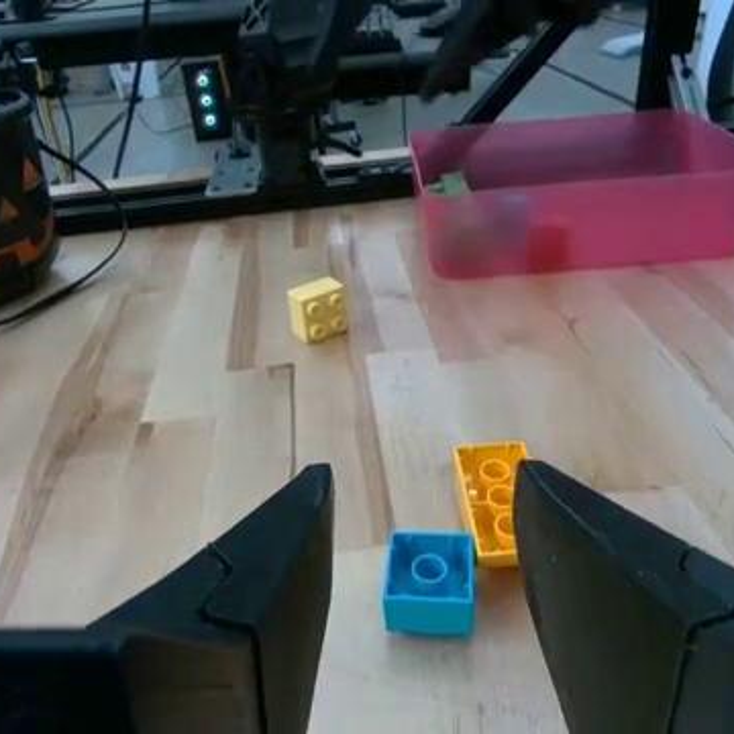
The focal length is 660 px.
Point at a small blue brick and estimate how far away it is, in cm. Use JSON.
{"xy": [429, 592], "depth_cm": 23.3}
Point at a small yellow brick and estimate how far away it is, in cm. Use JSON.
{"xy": [319, 317], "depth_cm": 42.6}
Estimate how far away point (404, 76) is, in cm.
101.0
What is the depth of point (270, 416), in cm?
36.4
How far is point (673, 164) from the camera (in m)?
0.594
